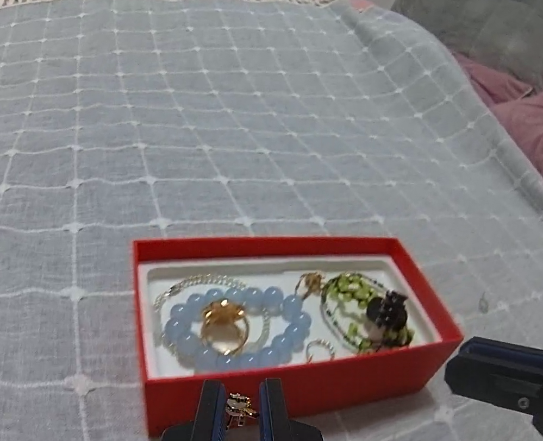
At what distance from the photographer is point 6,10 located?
552mm

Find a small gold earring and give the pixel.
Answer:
(237,408)

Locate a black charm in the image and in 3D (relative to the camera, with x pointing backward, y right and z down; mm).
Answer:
(392, 312), at (-217, 71, 52)

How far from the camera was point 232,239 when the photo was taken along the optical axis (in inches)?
9.04

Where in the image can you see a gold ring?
(225, 321)

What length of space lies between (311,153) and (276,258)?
0.262m

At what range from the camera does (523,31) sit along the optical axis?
2.764 feet

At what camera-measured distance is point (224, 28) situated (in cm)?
67.7

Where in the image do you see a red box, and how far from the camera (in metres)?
[301,395], 0.186 metres

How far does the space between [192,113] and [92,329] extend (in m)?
0.353

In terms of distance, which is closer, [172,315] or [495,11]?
[172,315]

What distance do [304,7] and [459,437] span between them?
2.740 feet

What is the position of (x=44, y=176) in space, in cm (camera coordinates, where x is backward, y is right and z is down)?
(-32.0, -21.0, -4.8)

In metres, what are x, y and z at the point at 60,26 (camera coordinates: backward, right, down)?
(-0.573, -0.368, -0.371)

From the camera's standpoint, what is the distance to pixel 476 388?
5.89 inches

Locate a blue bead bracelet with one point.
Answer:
(291, 308)

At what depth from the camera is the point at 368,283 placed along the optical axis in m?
0.250

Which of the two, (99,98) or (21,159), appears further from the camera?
(99,98)

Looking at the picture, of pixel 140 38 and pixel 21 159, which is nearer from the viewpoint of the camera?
pixel 21 159

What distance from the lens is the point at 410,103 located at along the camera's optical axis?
0.666 metres

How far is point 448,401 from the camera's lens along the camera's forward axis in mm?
229

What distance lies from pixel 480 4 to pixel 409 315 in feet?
3.903

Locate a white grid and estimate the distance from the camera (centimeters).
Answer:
(84, 161), 35.4 centimeters
